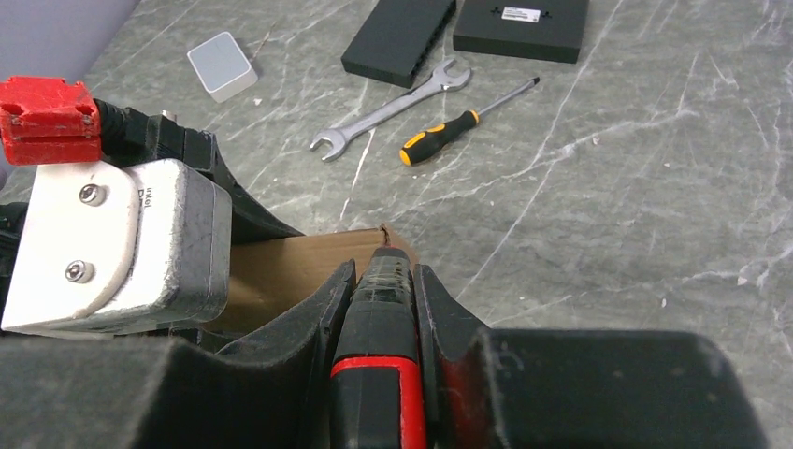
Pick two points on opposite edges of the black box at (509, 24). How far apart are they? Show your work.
Real size ~ 15.5 cm
Opposite edges: (459, 19), (582, 32)
Size in pixels = sqrt((582 - 459)**2 + (32 - 19)**2) = 124 px
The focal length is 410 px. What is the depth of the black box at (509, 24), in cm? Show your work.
Depth = focal length * real size / size in pixels = 410 * 15.5 / 124 = 51.2 cm
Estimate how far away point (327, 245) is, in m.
0.24
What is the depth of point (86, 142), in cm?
10.2
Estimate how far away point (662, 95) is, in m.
0.47
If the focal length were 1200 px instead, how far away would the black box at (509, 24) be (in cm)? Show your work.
Depth = focal length * real size / size in pixels = 1200 * 15.5 / 124 = 150.0 cm
